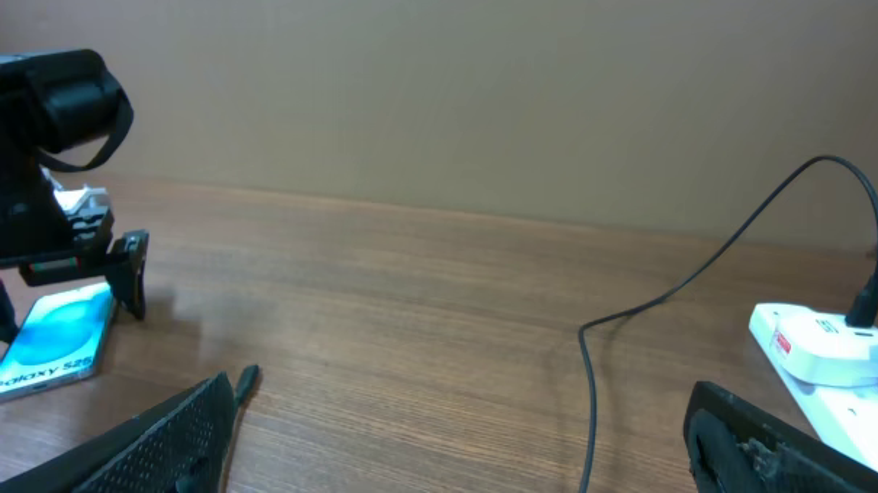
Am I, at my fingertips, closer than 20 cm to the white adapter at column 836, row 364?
No
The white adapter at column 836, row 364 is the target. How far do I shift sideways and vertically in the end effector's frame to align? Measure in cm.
Right: 24.6 cm, then down: 13.6 cm
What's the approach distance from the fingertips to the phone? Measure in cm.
Roughly 22.5 cm
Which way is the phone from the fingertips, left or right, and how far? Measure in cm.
Left: 32.9 cm
